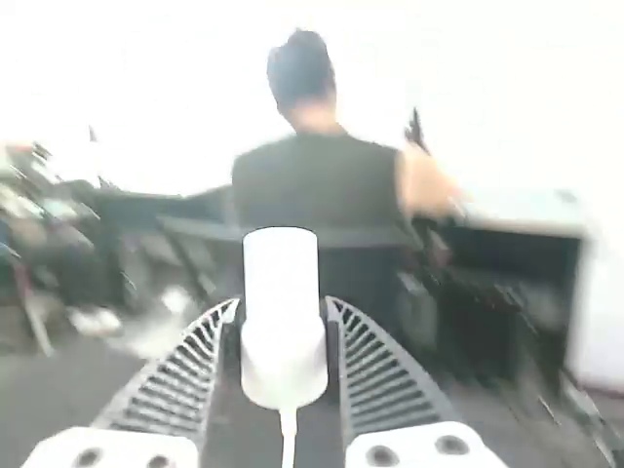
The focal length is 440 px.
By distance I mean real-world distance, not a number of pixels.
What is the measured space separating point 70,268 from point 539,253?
1.99 metres

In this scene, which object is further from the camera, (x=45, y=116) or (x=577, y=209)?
(x=45, y=116)

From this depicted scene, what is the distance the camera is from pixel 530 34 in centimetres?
175.1

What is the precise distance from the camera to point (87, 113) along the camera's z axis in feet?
9.01

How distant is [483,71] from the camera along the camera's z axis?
1.86 m

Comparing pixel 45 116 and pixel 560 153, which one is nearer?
pixel 560 153

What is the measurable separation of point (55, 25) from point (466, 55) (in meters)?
2.31

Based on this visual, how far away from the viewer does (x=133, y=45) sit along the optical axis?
2.55 m

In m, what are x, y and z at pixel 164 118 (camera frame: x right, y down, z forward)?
(-0.841, -0.650, 2.614)

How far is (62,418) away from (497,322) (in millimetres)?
1567

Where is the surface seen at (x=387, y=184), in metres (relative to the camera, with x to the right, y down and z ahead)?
(0.161, -0.087, 0.879)

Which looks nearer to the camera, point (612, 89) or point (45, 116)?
point (612, 89)

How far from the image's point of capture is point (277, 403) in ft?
0.41

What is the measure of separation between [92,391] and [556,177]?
1.88m

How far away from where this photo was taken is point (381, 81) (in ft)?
6.67

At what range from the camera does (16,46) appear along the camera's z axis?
8.110ft

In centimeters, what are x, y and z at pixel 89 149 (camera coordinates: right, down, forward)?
(-136.9, -49.6, 279.3)

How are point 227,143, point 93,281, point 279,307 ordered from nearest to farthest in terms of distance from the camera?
1. point 279,307
2. point 93,281
3. point 227,143

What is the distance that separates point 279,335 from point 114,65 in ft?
9.65

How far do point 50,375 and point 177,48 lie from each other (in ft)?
7.15

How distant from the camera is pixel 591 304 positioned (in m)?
1.85

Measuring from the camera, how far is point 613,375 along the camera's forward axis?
1.86m

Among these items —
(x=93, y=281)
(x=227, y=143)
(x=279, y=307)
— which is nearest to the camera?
(x=279, y=307)
